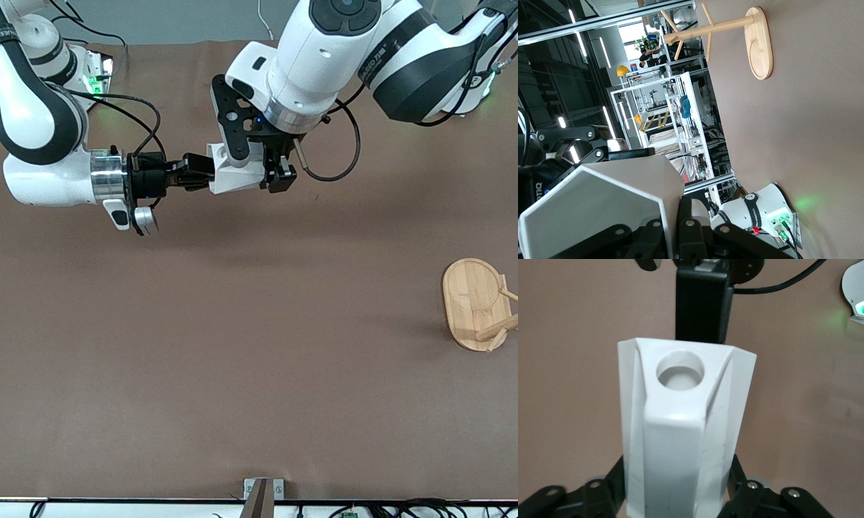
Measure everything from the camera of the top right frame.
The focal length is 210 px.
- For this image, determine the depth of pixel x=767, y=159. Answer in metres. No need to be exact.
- 0.89m
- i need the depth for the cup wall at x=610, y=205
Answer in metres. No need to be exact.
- 0.18m
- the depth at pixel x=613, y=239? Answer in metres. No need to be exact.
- 0.10m
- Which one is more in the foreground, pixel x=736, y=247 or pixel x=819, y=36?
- Pixel x=736, y=247
